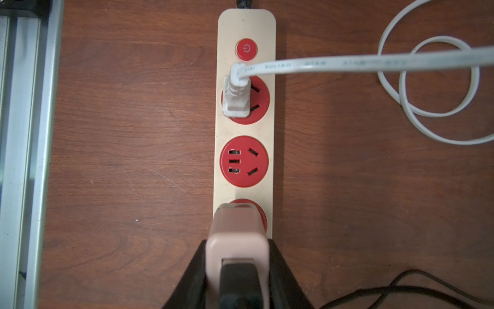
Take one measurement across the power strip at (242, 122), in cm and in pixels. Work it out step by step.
Actual size ≈ 4.5 cm
Opposite edges: (215, 122), (273, 123)
Size in pixels = √((273 − 215)² + (123 − 122)²) = 58 px
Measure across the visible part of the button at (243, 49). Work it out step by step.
Actual size ≈ 1.7 cm
Opposite edges: (236, 49), (257, 49)
Size in pixels = 257 − 236 = 21 px
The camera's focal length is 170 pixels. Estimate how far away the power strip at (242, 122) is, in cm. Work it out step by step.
Depth = focal length × actual size ÷ size in pixels = 170 × 4.5 ÷ 58 = 13.2 cm
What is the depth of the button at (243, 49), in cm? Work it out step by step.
Depth = focal length × actual size ÷ size in pixels = 170 × 1.7 ÷ 21 = 13.8 cm
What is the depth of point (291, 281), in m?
0.067
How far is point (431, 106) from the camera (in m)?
0.160
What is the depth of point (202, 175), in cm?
16.0
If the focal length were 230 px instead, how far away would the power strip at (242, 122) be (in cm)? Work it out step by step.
Depth = focal length × actual size ÷ size in pixels = 230 × 4.5 ÷ 58 = 17.8 cm
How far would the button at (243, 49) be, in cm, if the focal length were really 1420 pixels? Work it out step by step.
Depth = focal length × actual size ÷ size in pixels = 1420 × 1.7 ÷ 21 = 115.0 cm
